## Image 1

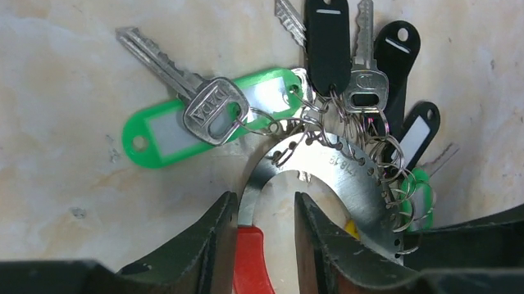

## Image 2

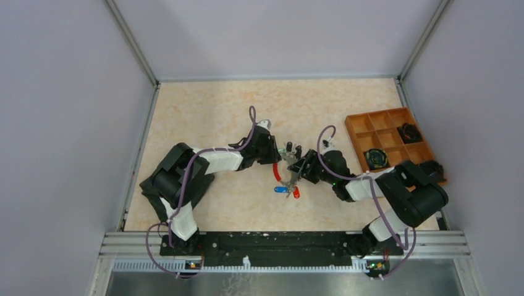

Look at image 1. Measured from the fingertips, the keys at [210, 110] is 0.044 m away.
